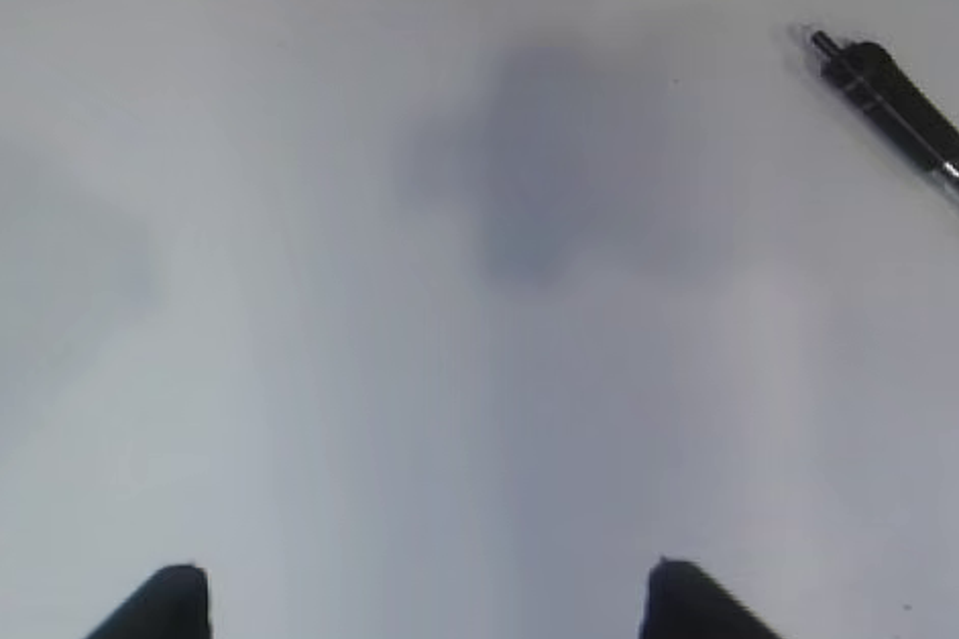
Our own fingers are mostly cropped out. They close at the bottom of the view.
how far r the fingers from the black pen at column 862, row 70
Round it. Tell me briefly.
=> About 24 centimeters straight-line.
